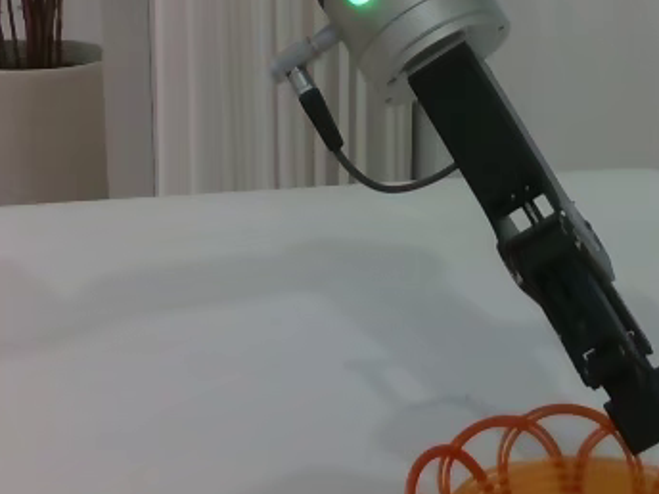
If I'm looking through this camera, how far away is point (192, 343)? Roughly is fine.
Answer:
54 cm
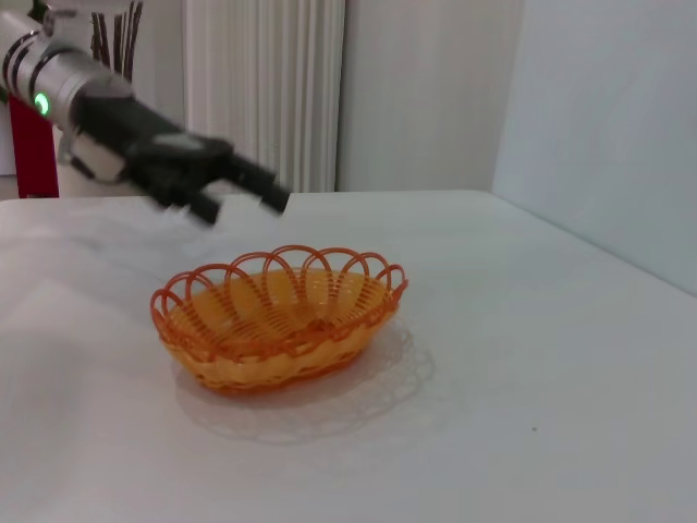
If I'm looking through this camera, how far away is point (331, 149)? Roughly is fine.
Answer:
173 cm
